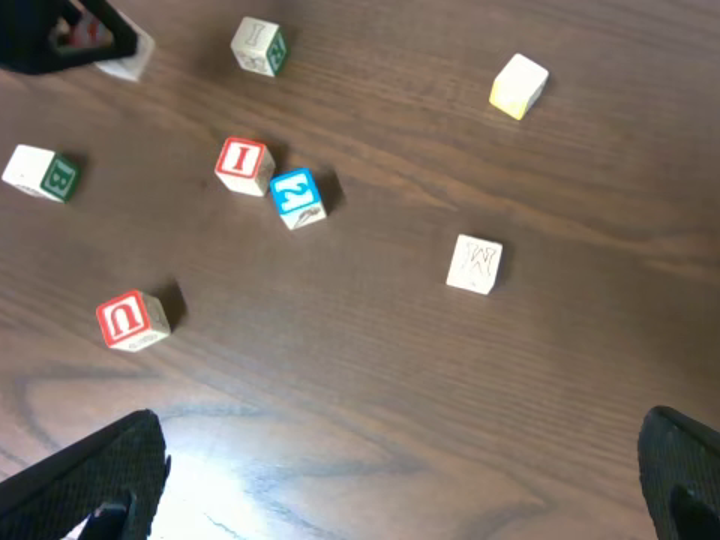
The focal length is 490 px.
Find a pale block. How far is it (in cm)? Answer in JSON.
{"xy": [474, 269], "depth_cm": 32.4}
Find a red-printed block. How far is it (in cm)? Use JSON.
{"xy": [131, 315], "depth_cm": 32.1}
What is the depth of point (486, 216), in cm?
36.5
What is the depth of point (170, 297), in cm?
35.5
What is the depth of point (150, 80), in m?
0.407
